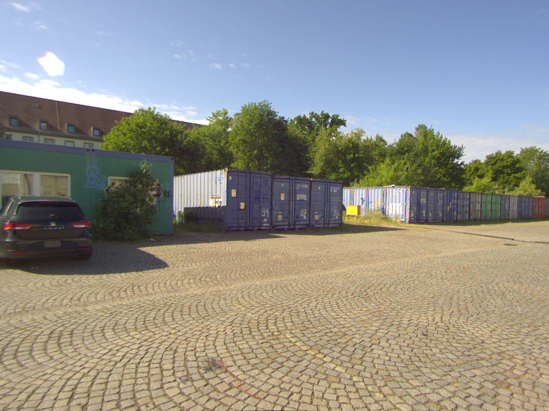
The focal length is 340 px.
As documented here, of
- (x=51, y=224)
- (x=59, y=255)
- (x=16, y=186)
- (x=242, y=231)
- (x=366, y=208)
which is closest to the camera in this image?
(x=51, y=224)

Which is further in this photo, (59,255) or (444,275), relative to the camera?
(59,255)

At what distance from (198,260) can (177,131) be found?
25526mm

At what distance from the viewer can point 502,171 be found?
257ft

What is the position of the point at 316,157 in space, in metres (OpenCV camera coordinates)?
(6.34, -6.89, 50.54)

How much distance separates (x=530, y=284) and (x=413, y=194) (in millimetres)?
18935

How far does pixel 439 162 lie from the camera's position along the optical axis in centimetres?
6657

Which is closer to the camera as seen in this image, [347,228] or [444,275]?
[444,275]

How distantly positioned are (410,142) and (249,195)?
5066 cm

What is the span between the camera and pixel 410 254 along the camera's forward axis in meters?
10.1

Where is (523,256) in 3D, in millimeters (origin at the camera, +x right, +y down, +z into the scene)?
(7106, 1407, 9641)

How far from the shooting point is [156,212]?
1316 centimetres

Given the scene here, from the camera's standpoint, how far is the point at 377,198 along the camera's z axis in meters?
25.6

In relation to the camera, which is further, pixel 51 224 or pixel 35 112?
pixel 35 112

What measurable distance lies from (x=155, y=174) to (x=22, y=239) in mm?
6921

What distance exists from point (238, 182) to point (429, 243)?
817 centimetres

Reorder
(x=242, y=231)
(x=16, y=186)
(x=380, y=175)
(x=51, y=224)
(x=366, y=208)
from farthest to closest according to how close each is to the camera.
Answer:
(x=380, y=175), (x=366, y=208), (x=242, y=231), (x=16, y=186), (x=51, y=224)

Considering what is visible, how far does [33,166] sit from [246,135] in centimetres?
3032

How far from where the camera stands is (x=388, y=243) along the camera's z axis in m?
12.3

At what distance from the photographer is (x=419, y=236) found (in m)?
14.4

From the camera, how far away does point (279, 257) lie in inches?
341

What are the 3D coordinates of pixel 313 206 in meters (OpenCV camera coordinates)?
(2.08, 0.03, 18.03)

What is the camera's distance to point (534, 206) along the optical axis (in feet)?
138
